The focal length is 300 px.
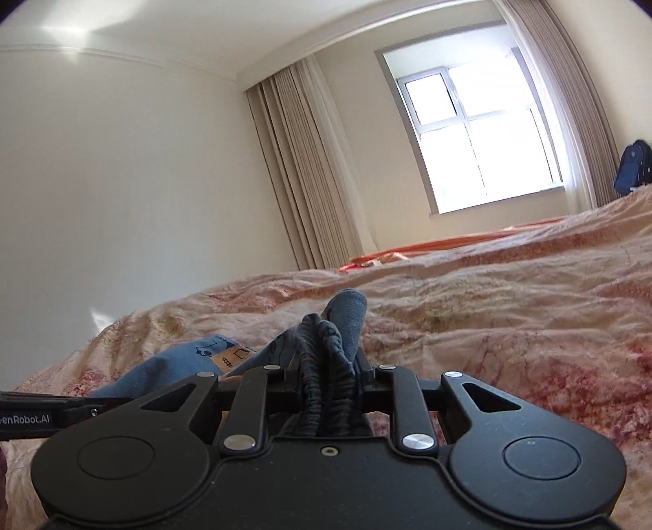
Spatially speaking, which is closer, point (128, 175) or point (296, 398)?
point (296, 398)

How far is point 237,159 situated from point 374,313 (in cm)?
253.5

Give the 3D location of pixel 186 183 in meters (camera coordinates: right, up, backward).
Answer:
(-1.019, 0.697, -1.918)

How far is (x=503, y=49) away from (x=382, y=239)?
8.577 feet

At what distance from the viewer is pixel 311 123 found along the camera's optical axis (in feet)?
8.406

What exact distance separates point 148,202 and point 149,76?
108.4 centimetres

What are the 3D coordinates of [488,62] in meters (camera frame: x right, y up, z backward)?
(1.772, 2.440, -2.395)

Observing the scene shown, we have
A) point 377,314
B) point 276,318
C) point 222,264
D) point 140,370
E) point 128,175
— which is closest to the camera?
point 140,370

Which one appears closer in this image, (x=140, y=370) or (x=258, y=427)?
(x=258, y=427)

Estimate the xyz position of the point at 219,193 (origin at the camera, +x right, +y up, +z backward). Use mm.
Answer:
(-862, 685, -2214)

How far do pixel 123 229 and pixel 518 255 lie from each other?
180.1 cm

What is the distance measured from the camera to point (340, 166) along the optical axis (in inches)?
101.19

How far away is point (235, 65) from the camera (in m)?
2.353

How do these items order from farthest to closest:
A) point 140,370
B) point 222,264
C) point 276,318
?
point 222,264, point 276,318, point 140,370

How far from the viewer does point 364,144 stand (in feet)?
8.426

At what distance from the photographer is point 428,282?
423mm

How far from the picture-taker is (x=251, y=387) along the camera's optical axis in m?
0.081

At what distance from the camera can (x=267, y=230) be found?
105.92 inches

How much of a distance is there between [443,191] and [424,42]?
4.982 feet

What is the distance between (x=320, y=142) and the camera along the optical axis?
2.581 metres

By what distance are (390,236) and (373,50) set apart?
1.847m

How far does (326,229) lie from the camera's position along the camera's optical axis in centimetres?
277.0

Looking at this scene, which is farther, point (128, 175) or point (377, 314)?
point (128, 175)
